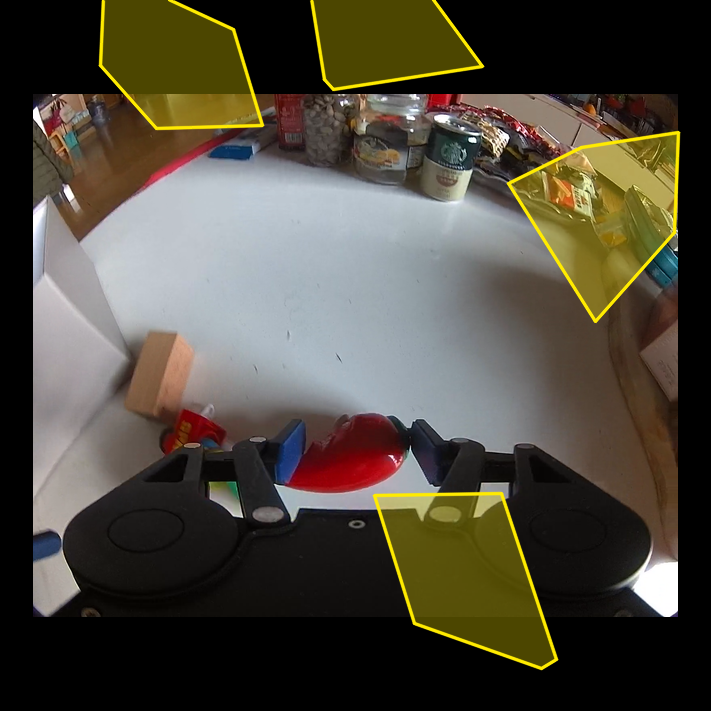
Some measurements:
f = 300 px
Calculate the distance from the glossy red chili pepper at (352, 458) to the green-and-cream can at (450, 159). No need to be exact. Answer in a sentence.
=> They're about 12 inches apart.
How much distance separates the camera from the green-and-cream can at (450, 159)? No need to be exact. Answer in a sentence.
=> The depth is 10 inches.
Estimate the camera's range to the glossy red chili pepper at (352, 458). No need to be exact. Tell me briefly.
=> 5 inches, roughly.
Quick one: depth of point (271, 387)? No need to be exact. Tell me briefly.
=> Maybe 8 inches.
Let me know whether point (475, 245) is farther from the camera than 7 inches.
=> yes
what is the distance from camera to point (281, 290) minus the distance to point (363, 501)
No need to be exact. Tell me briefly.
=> Close to 3 inches.
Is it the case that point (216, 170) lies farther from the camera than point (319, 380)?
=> yes
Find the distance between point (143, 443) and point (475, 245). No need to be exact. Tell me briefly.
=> approx 14 inches
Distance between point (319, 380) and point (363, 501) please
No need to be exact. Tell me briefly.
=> ~3 inches
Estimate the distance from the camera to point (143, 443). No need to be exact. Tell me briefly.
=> Roughly 7 inches.
